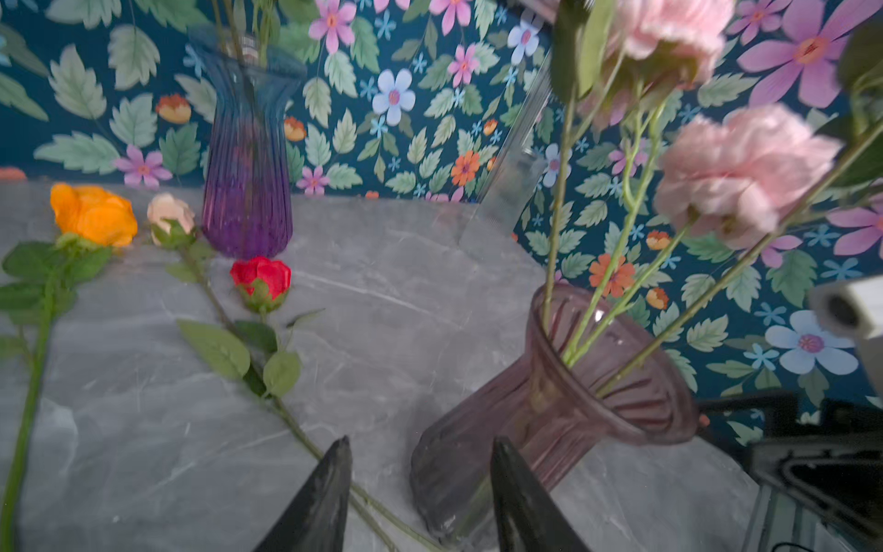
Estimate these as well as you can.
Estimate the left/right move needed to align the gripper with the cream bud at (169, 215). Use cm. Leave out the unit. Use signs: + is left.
29.6
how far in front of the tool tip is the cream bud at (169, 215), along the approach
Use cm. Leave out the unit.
29.9
